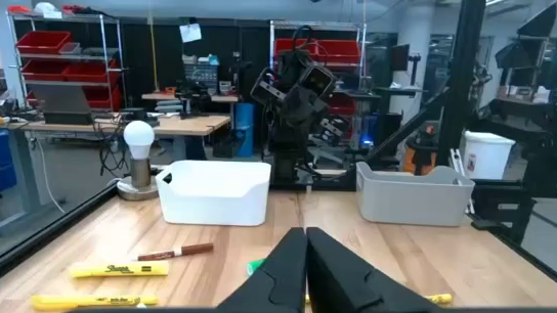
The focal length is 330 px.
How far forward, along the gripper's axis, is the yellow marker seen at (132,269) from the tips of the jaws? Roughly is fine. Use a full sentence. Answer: The along-axis distance from the fingertips to the yellow marker seen at (132,269) works out to 27 cm.
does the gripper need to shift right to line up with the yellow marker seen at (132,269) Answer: nope
